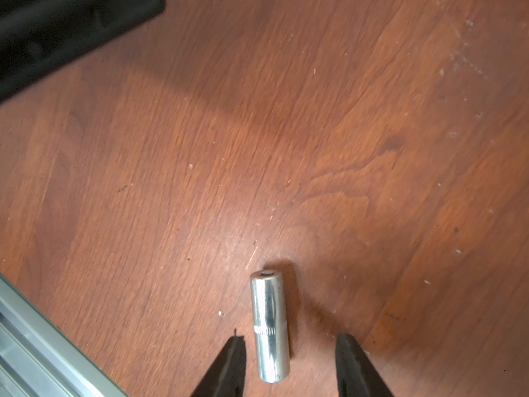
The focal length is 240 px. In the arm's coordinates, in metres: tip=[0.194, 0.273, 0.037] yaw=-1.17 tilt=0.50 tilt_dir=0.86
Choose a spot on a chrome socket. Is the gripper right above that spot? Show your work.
Chrome socket: at (270, 326)
Spot straight below the gripper: (308, 316)
Gap right in the image: about -0.017 m
Gap up in the image: about -0.001 m
Image right, in the arm's axes = (cos(yaw), sin(yaw)) = (cos(-1.17), sin(-1.17)) = (0.390, -0.921)
Image up, in the arm's axes = (-sin(yaw), cos(yaw)) = (0.921, 0.390)
Move = gap right * image right + gap up * image up = -0.017 * (0.390, -0.921) + (-0.001) * (0.921, 0.390) = (-0.008, 0.015) m
New position = tip + move = (0.194, 0.273) + (-0.008, 0.015) = (0.186, 0.288) m
Distance to move = sqrt((-0.008)^2 + 0.015^2) = 0.017 m
Lined up (within 0.02 m)? 0.017 < 0.02, so yes
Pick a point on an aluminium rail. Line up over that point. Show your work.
Aluminium rail: at (33, 356)
Spot straight below the gripper: (308, 316)
Gap right in the image: about -0.217 m
Gap up in the image: about -0.056 m
Image right, in the arm's axes = (cos(yaw), sin(yaw)) = (cos(-1.17), sin(-1.17)) = (0.390, -0.921)
Image up, in the arm's axes = (-sin(yaw), cos(yaw)) = (0.921, 0.390)
Move = gap right * image right + gap up * image up = -0.217 * (0.390, -0.921) + (-0.056) * (0.921, 0.390) = (-0.136, 0.178) m
New position = tip + move = (0.194, 0.273) + (-0.136, 0.178) = (0.058, 0.451) m
Distance to move = sqrt((-0.136)^2 + 0.178^2) = 0.224 m
Already lined up (within 0.02 m)? 0.224 >= 0.02, so no
